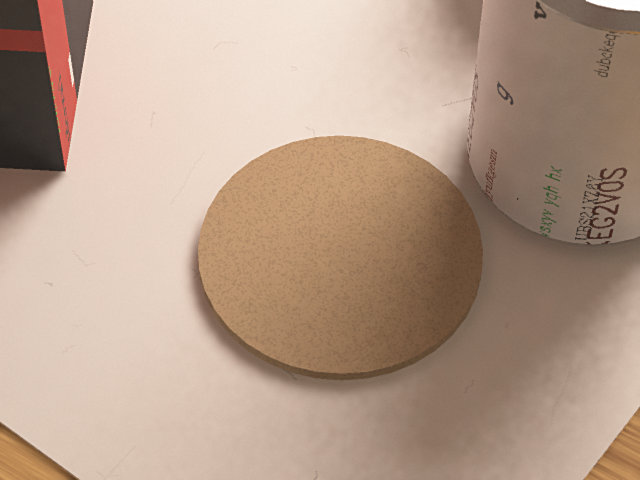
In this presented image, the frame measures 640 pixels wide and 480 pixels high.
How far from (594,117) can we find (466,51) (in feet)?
0.353

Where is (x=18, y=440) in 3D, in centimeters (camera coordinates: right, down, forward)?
(-8.7, 5.8, 58.0)

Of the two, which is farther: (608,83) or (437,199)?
(437,199)

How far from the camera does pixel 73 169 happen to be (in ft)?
2.072

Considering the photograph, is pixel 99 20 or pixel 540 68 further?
pixel 99 20

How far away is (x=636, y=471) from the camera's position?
1.889 feet

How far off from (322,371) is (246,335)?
0.084ft

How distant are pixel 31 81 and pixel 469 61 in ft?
0.492

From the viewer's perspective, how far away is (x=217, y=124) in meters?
0.642

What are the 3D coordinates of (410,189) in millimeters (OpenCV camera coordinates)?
(28, -16, 624)

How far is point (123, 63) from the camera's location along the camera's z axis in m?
0.656

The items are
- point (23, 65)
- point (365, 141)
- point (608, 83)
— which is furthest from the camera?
point (365, 141)

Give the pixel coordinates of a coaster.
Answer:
[340, 257]

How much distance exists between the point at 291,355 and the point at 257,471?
38 millimetres

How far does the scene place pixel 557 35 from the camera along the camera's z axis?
0.539 meters

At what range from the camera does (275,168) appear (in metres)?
0.628

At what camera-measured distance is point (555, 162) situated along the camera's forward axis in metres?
0.582

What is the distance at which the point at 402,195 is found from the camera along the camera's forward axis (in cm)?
62.2
